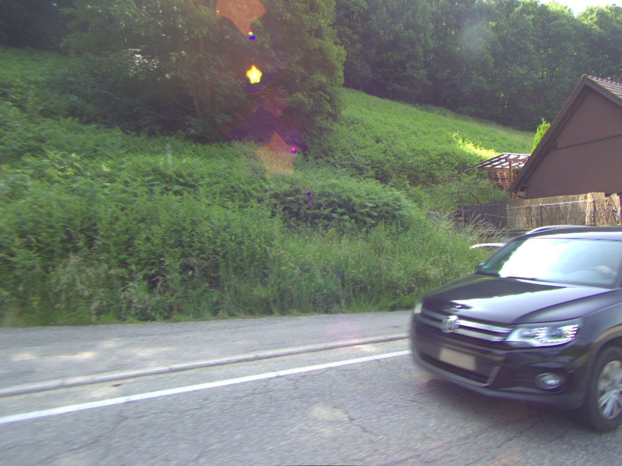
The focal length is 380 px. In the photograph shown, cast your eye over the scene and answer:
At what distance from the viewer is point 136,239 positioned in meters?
7.54

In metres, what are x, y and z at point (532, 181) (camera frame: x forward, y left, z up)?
(18.90, -11.14, 2.51)

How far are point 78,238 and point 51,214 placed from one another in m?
0.59

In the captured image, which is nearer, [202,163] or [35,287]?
[35,287]

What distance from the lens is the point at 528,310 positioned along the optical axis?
355cm

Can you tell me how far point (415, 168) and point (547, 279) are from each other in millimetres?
17320

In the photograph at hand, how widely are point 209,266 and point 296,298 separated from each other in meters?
1.88

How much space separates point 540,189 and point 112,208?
61.5ft

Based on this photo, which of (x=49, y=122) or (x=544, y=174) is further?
(x=544, y=174)

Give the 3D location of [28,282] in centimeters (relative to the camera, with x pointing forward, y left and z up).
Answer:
(672, 482, -82)

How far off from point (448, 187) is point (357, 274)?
13.1 m

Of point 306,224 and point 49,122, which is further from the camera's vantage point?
point 49,122

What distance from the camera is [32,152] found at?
42.4 ft

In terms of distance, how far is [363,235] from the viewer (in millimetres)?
10355

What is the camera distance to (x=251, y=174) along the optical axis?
11818 millimetres

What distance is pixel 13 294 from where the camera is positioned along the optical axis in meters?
6.70

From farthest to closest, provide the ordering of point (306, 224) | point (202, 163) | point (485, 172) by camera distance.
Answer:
point (485, 172)
point (202, 163)
point (306, 224)

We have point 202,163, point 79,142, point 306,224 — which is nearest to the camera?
point 306,224

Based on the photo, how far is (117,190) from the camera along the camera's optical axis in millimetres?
8620

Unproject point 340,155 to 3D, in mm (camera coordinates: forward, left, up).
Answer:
(17664, -1384, 3443)

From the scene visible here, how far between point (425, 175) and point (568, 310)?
1890 cm

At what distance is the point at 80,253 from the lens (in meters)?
7.10

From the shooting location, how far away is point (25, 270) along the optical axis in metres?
6.68
